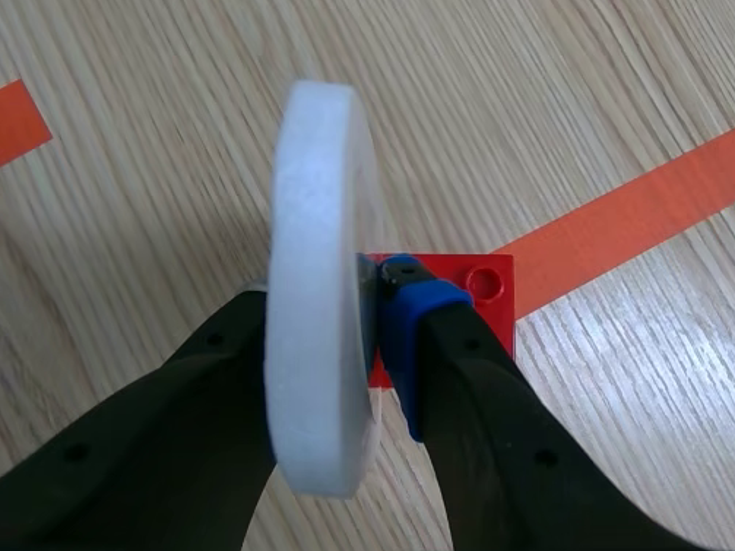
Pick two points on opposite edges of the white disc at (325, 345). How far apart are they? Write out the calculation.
Real size ~ 5.8 cm
Edge pixels: (317, 493), (340, 85)
Size in pixels = sqrt((340 - 317)**2 + (493 - 85)**2) = 409 px
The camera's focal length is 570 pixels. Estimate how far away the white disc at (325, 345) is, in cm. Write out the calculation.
Depth = focal length * real size / size in pixels = 570 * 5.8 / 409 = 8.1 cm
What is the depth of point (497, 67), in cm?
17.9
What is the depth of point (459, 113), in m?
0.175
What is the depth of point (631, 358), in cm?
16.8
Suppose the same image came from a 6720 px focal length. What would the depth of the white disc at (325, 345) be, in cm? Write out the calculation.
Depth = focal length * real size / size in pixels = 6720 * 5.8 / 409 = 95.3 cm
